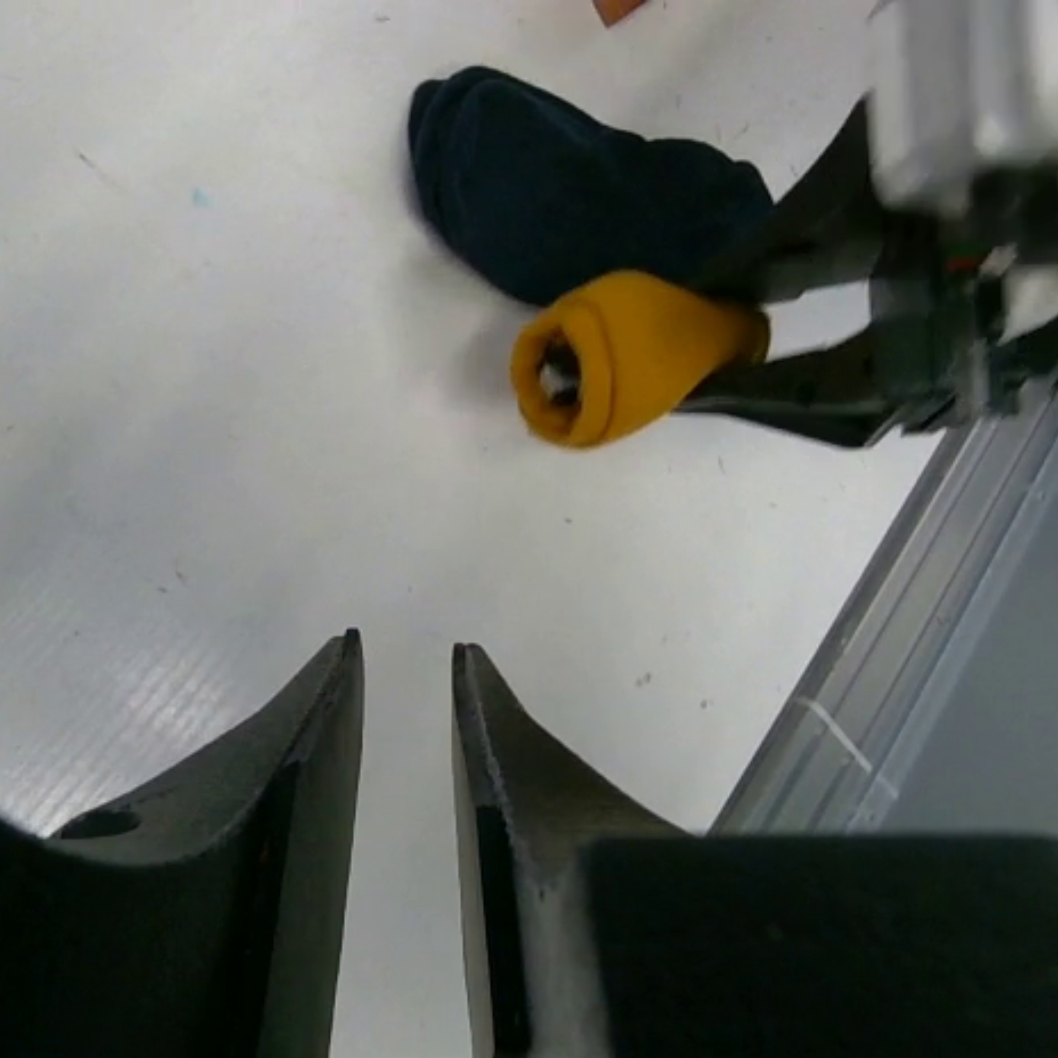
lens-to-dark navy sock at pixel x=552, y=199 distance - 35.9 centimetres
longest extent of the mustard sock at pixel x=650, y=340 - 7.1 centimetres
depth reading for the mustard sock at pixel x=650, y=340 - 27.6 centimetres
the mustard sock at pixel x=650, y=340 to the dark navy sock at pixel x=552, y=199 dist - 11.5 centimetres
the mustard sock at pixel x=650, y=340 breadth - 4.7 centimetres
